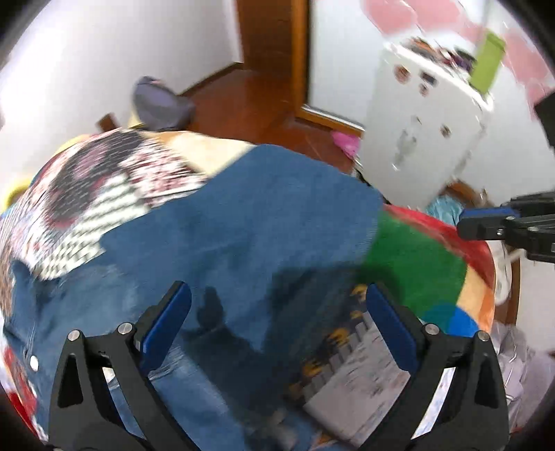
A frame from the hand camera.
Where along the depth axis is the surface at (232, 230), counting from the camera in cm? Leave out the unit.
17.4
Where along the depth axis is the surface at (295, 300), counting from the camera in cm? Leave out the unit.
14.8
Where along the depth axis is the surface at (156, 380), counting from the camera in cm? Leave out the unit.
11.7
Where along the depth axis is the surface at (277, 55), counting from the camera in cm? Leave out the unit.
137.9
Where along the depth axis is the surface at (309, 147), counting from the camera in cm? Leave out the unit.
105.9
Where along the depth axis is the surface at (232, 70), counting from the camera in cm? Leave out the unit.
167.5
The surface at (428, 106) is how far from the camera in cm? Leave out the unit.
42.5
